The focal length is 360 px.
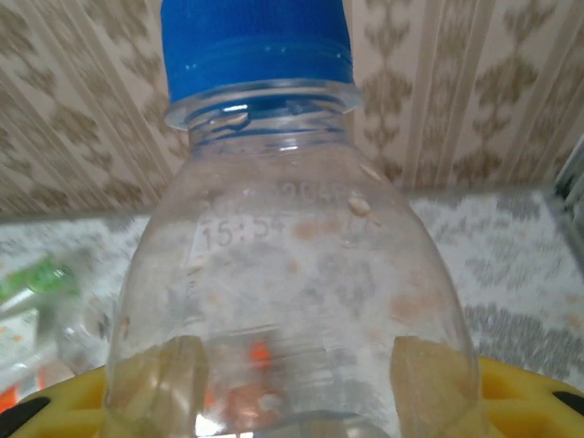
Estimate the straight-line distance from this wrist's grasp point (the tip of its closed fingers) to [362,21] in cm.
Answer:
37.8

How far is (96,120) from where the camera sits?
0.49 metres

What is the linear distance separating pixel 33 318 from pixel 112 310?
8.9cm

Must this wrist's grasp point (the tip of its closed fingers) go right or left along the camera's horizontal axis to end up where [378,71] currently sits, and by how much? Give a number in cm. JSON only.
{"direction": "right", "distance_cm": 9.7}

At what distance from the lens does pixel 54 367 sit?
38.7cm

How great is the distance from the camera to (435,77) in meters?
0.42

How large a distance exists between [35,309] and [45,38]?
0.33 metres

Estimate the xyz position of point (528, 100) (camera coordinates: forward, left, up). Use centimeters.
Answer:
(43.7, -29.0, 14.6)

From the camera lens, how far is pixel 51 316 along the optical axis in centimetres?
43.6

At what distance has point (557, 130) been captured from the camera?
0.47 m

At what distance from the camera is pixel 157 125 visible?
48.9cm

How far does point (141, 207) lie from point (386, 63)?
1.491ft

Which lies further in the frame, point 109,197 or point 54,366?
point 109,197

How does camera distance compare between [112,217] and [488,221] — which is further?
[112,217]

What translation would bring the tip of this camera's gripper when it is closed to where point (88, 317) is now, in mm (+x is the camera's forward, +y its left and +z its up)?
(363, 267, -91)

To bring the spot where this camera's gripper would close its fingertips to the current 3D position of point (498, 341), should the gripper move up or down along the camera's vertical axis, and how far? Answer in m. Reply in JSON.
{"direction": "down", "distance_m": 0.102}

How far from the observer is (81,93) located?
455 millimetres

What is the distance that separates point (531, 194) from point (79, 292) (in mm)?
668

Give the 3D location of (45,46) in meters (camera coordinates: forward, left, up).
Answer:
(0.407, 0.288, 0.200)

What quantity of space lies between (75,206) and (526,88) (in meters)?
0.72

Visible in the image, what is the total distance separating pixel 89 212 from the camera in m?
0.62

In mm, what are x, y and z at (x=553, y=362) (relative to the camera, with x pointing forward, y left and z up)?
(373, -274, -152)

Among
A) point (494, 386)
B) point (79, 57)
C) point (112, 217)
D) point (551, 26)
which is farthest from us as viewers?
point (112, 217)

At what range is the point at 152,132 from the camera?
50.0cm

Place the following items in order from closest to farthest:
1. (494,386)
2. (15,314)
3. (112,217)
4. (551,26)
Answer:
(494,386) < (551,26) < (15,314) < (112,217)

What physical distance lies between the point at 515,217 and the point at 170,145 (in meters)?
0.50

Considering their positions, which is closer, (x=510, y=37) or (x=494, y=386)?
(x=494, y=386)
